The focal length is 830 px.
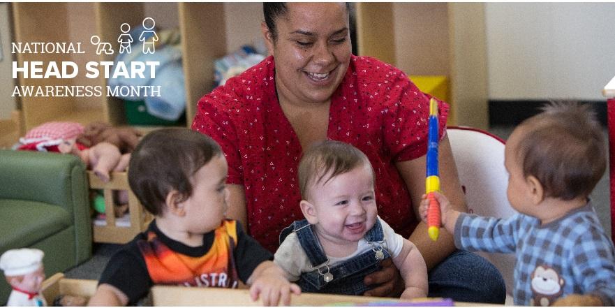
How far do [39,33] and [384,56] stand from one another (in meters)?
1.61

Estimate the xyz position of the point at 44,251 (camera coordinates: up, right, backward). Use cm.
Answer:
(-32, -87, -275)

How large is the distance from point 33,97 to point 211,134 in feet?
7.70

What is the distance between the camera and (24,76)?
3.84m

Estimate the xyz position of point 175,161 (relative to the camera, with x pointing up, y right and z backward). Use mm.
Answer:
(-12, -204, -1280)

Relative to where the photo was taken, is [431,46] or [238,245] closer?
[238,245]

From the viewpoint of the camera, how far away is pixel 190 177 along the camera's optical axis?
1.29m

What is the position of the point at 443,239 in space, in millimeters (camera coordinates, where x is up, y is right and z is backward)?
(-183, 292, -1778)

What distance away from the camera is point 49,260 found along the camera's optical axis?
9.25ft

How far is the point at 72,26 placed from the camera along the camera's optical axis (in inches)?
157

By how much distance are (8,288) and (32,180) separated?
1.63 ft

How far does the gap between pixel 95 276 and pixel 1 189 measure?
0.45 metres

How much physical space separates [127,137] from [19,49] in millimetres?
916

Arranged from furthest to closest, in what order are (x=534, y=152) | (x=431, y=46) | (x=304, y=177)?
(x=431, y=46), (x=304, y=177), (x=534, y=152)

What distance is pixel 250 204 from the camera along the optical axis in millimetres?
1802

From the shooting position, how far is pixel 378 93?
1.82 metres

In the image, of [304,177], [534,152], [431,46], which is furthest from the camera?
[431,46]

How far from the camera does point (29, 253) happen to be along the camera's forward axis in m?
1.22

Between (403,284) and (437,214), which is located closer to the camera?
(437,214)

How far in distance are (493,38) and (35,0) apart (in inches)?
86.4

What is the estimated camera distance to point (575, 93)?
4.12m

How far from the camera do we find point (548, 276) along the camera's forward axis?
4.17ft

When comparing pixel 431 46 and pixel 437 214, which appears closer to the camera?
pixel 437 214
